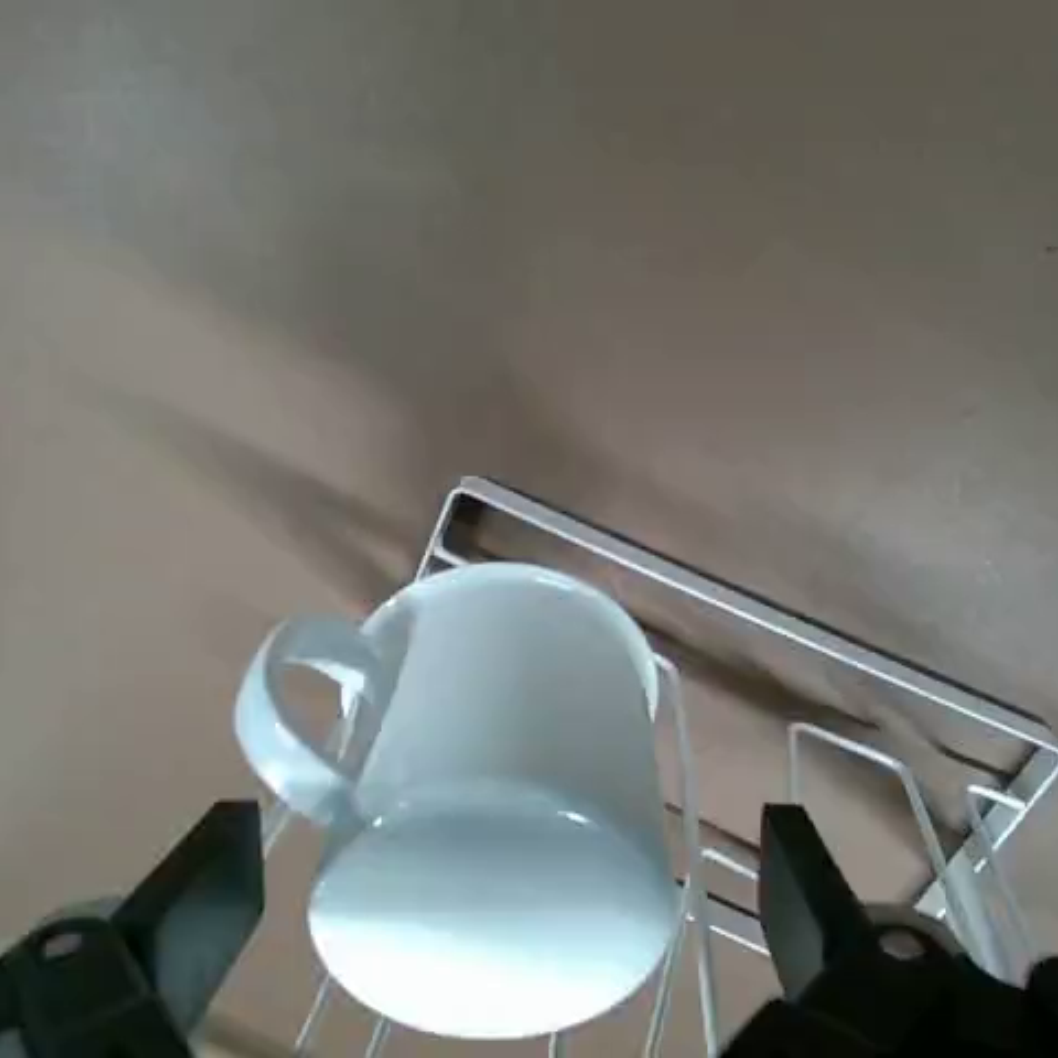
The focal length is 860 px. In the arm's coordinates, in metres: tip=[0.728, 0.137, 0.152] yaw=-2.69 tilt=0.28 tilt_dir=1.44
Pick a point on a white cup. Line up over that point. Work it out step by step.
White cup: pixel (490, 816)
Going straight down, the gripper lands at: (516, 818)
Offset right in the image ≈ -0.002 m
Offset up in the image ≈ 0.007 m
Image right, in the arm's axes = (cos(yaw), sin(yaw)) = (cos(-2.69), sin(-2.69)) = (-0.900, -0.436)
Image up, in the arm's axes = (-sin(yaw), cos(yaw)) = (0.436, -0.900)
Move = offset right × image right + offset up × image up = -0.002 × (-0.900, -0.436) + 0.007 × (0.436, -0.900) = (0.005, -0.005) m
Target = tip + move = (0.728, 0.137) + (0.005, -0.005) = (0.733, 0.132) m
Distance to move = √(0.005² + (-0.005)²) = 0.007 m
Lined up before moving (within 0.02 m)? 0.007 < 0.02, so yes
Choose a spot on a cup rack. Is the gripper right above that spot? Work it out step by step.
Cup rack: pixel (873, 660)
Going straight down, the gripper lands at: (516, 818)
Offset right in the image ≈ 0.092 m
Offset up in the image ≈ -0.042 m (as if seen from straight overhead; perspective puts the point's pixel above the landing spot)
Image right, in the arm's axes = (cos(yaw), sin(yaw)) = (cos(-2.69), sin(-2.69)) = (-0.900, -0.436)
Image up, in the arm's axes = (-sin(yaw), cos(yaw)) = (0.436, -0.900)
Move = offset right × image right + offset up × image up = 0.092 × (-0.900, -0.436) + (-0.042) × (0.436, -0.900) = (-0.101, -0.002) m
Target = tip + move = (0.728, 0.137) + (-0.101, -0.002) = (0.627, 0.135) m
Distance to move = √((-0.101)² + (-0.002)²) = 0.101 m
Lined up (within 0.02 m)? 0.101 ≥ 0.02, so no
